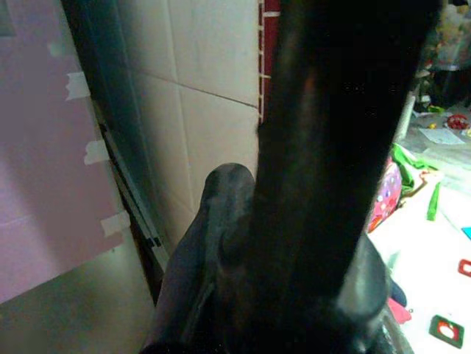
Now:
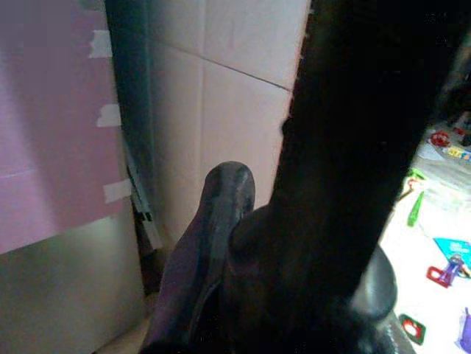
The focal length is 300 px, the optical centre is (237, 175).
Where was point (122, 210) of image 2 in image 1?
[123, 241]
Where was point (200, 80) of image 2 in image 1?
[178, 106]
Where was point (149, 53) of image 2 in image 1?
[132, 84]
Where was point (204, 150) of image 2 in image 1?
[193, 173]
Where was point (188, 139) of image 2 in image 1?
[178, 164]
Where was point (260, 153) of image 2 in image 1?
hidden
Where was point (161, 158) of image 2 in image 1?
[158, 185]
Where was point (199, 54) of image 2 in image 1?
[173, 80]
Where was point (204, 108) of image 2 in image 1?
[187, 133]
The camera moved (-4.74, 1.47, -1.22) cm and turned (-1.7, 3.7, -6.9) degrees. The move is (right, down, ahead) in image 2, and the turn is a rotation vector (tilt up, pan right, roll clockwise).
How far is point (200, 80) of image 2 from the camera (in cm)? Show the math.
In image 1: (178, 106)
Lens distortion: small
Without the rotation = (178, 106) rotated by (1.7, -3.7, 6.9) degrees = (167, 88)
Disparity in x = 167 - 200 = -33 px
Pixels from centre = 167 - 237 = -70 px
Depth = (focal length * move right - pixels from centre * move ahead) / disparity = (300 * (-4.74) - (-70) * (-1.22)) / (-33) = (-1422 - 85.4) / (-33) = -1507.4 / (-33) = 45.7 cm
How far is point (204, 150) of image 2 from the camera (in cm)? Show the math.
In image 1: (193, 173)
Lens distortion: small
Without the rotation = (193, 173) rotated by (1.7, -3.7, 6.9) degrees = (174, 158)
Disparity in x = 174 - 204 = -30 px
Pixels from centre = 174 - 237 = -63 px
Depth = (focal length * move right - pixels from centre * move ahead) / disparity = (300 * (-4.74) - (-63) * (-1.22)) / (-30) = (-1422 - 76.86) / (-30) = -1498.86 / (-30) = 50.0 cm
